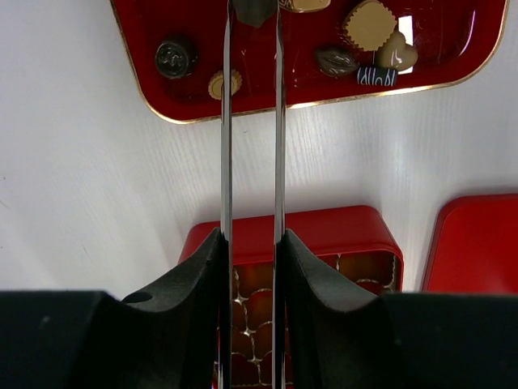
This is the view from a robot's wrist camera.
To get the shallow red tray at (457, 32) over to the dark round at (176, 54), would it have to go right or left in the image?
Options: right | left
left
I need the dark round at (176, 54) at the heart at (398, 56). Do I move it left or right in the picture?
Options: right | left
right
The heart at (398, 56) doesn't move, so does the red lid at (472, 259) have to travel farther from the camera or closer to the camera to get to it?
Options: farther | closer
closer
